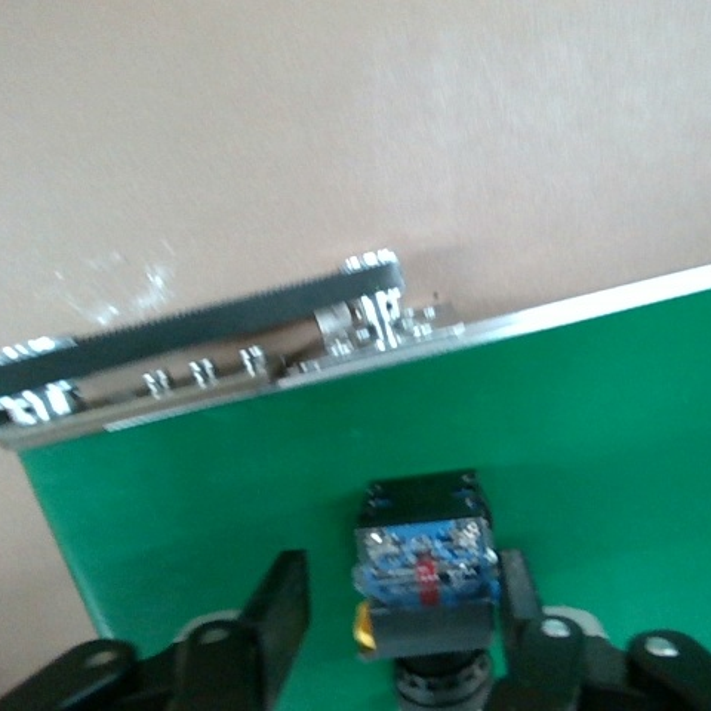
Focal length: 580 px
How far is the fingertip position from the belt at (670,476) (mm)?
85
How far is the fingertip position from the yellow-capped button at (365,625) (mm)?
18
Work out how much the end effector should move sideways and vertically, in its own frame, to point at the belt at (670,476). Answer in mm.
80 right; 27 up
